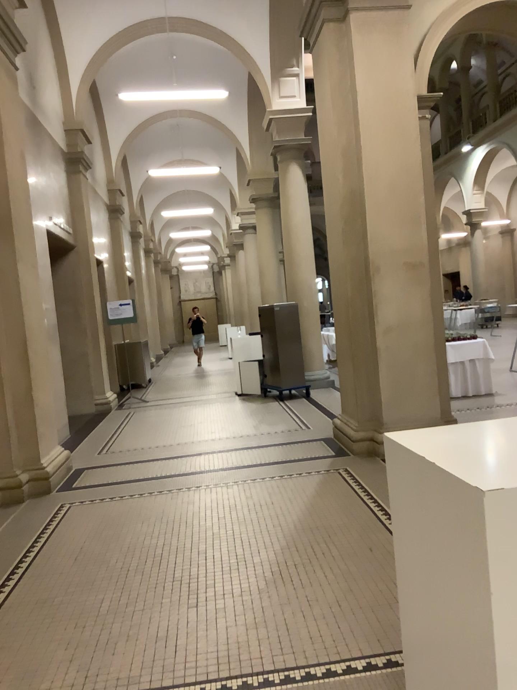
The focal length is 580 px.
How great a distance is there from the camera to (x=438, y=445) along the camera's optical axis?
1529mm

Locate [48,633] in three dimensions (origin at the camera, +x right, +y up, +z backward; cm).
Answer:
(-98, -135, -268)

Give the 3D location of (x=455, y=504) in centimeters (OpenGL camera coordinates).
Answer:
(44, -36, -129)

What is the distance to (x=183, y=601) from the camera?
284cm

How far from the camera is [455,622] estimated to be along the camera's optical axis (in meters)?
1.35

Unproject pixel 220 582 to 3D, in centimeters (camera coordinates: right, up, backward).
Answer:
(-20, -124, -300)

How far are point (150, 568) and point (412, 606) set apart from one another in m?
1.99

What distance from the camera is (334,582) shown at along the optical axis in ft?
9.51

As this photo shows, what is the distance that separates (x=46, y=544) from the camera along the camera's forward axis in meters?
3.77

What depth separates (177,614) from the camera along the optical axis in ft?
8.93

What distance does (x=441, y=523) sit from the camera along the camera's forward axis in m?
1.37

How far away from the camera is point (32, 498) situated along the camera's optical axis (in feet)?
16.1

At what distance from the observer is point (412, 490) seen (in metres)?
1.54

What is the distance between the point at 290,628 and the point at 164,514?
176 centimetres

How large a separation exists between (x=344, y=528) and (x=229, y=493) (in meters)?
1.15
